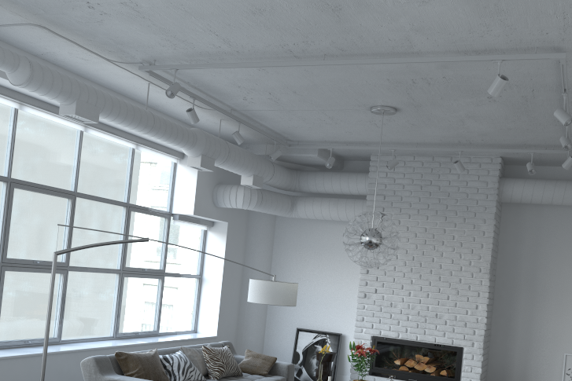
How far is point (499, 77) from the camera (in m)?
4.730
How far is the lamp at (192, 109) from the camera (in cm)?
671.4
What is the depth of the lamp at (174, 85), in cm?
578.4
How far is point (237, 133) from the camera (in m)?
7.572
